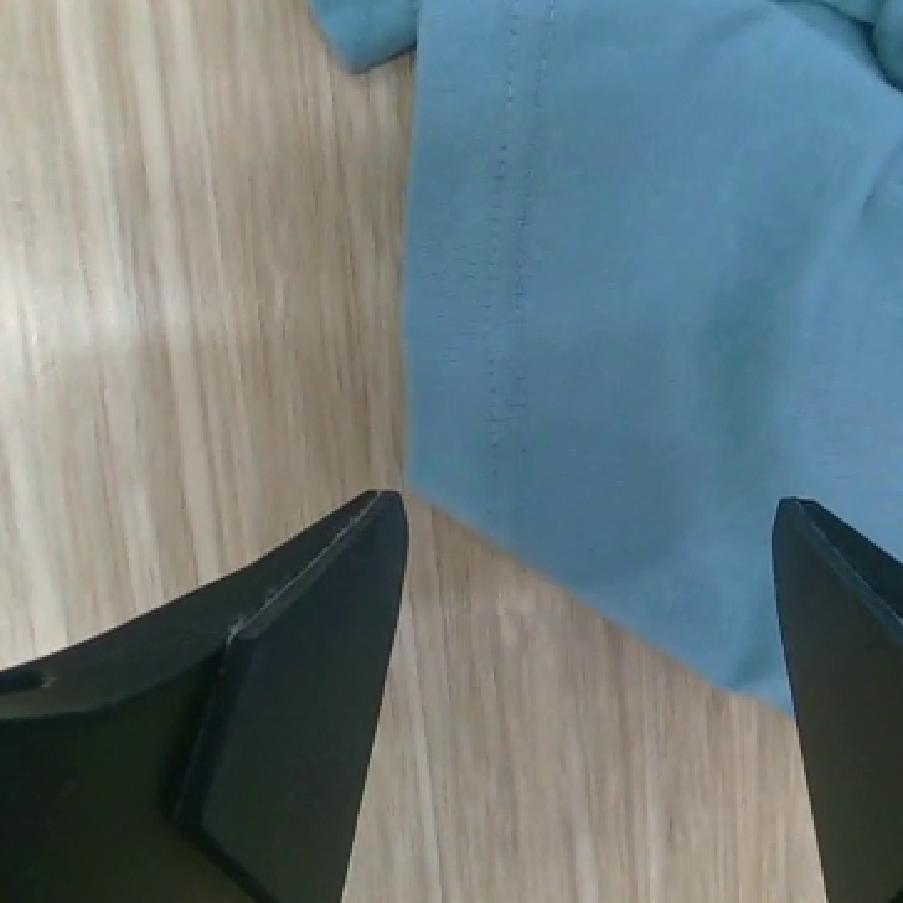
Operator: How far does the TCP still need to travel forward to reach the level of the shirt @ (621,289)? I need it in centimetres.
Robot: 5.8 centimetres
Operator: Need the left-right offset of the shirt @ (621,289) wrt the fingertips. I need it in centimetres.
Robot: right 0.7 centimetres
